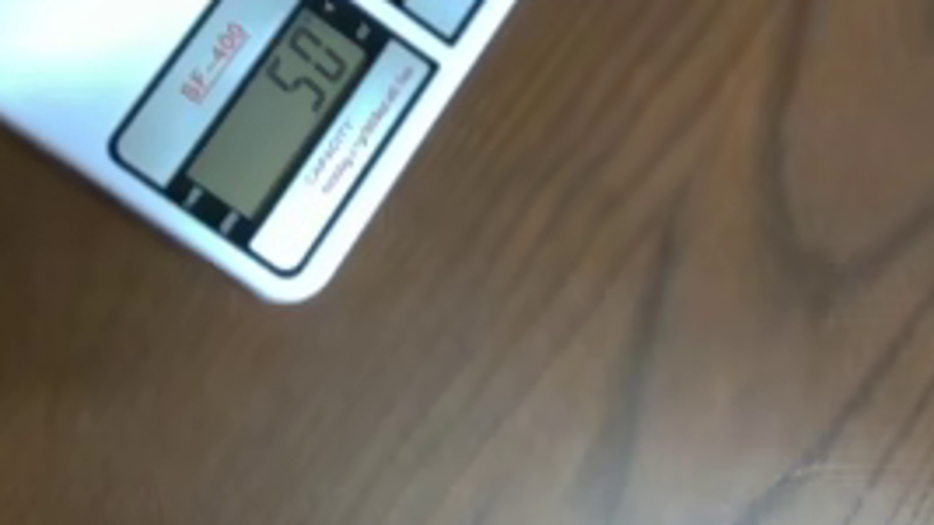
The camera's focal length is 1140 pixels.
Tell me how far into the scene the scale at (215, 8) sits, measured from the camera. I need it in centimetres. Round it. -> Estimated at 28 cm.
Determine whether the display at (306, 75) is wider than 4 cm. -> No.
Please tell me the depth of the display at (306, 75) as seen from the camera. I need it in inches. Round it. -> Depth: 11 in.
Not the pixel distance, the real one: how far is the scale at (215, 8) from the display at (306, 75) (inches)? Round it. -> It's about 1 in.
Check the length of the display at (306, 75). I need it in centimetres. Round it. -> 5 cm end to end.
